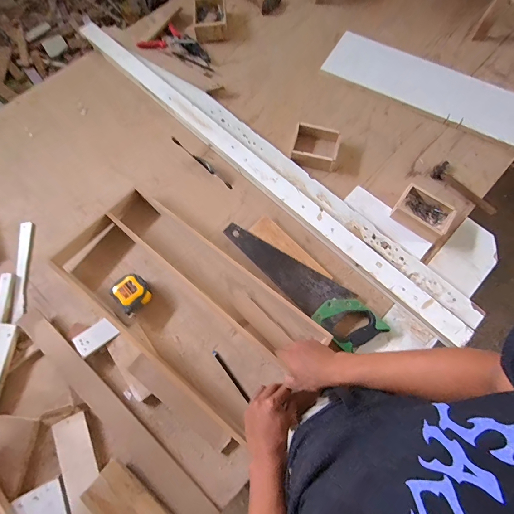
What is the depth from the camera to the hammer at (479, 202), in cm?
78.2
